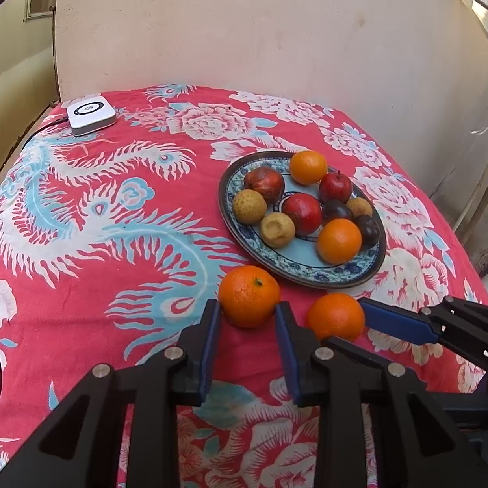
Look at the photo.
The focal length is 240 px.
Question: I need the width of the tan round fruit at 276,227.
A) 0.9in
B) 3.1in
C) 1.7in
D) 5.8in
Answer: A

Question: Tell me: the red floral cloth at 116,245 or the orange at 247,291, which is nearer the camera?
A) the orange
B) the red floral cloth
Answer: A

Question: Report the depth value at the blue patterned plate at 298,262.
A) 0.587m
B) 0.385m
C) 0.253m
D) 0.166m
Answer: D

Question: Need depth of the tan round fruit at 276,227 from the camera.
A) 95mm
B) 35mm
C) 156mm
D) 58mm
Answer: C

